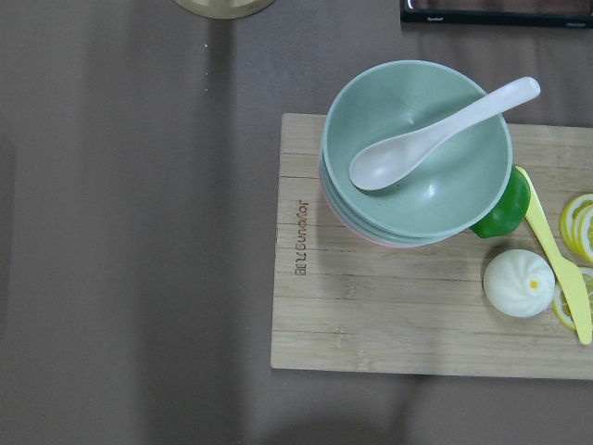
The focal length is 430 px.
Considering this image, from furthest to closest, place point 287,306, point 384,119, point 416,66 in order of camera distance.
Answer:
point 287,306
point 384,119
point 416,66

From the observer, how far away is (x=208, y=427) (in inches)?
15.45

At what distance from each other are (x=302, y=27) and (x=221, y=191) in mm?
189

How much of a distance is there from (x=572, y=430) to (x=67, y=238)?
0.511 metres

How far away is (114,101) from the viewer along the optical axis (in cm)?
42.7

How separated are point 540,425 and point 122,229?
17.16 inches

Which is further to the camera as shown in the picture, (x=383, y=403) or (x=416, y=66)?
(x=383, y=403)

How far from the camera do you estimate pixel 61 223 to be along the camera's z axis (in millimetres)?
411

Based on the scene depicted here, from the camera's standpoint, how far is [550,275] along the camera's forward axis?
1.218 feet

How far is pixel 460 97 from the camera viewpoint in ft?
1.077

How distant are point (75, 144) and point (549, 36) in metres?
0.496

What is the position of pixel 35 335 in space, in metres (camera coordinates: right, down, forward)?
(-0.244, 0.106, 0.399)

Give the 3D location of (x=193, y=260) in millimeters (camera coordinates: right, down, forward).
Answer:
(-100, 37, 410)

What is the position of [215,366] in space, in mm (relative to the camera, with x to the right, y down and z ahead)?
(-77, 136, 399)

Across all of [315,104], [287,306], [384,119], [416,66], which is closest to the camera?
[416,66]

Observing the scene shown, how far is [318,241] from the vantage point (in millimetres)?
399

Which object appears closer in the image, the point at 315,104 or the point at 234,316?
the point at 234,316

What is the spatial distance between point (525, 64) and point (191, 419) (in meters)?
0.481

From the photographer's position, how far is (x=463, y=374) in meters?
0.389

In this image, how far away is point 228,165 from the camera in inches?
16.61

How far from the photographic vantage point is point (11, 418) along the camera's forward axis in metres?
0.389

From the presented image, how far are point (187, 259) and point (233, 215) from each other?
2.38 inches

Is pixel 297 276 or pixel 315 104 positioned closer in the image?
pixel 297 276
